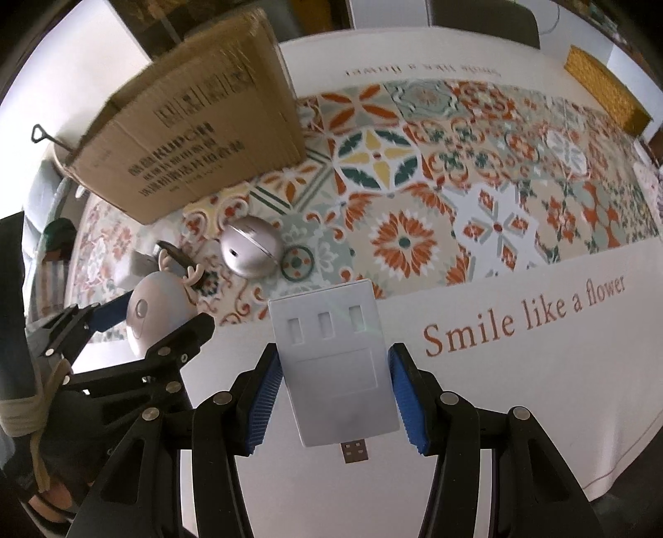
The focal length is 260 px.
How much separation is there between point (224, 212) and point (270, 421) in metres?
0.208

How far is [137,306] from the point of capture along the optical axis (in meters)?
0.132

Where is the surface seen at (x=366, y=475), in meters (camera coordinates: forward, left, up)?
(0.160, -0.024, -0.150)

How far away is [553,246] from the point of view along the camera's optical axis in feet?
0.580

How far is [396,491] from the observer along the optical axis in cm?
15.2

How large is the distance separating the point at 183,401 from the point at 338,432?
71mm

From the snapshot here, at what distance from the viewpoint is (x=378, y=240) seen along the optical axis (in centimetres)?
20.7

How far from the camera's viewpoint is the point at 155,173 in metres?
0.189

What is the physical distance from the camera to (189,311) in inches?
5.54

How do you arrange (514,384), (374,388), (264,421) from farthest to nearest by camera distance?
1. (514,384)
2. (374,388)
3. (264,421)

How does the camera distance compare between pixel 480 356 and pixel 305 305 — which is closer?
pixel 305 305

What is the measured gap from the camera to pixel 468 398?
0.163 metres

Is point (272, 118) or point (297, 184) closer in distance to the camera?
point (272, 118)

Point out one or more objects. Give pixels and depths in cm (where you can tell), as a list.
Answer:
- wicker basket (601,89)
- patterned tablecloth (455,206): 20.4 cm
- white USB hub (335,363): 10.8 cm

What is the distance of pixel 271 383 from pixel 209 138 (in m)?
0.202

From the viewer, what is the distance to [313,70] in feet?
0.992

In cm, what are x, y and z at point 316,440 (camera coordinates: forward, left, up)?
(10.5, 0.9, -7.3)

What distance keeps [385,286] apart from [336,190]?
10.2cm
